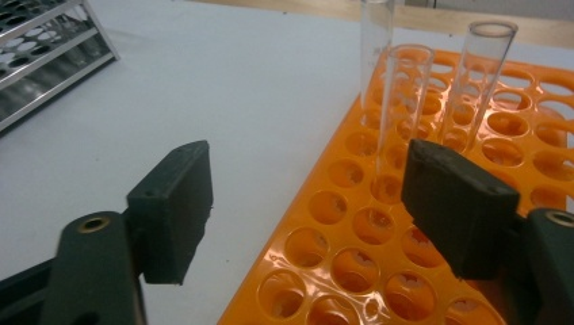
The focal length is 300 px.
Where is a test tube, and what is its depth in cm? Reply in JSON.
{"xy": [489, 37], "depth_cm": 10.2}
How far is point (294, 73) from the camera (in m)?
0.297
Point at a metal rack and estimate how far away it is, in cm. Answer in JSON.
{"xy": [56, 46], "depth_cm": 29.9}
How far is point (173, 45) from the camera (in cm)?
36.3
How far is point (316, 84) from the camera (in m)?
0.282
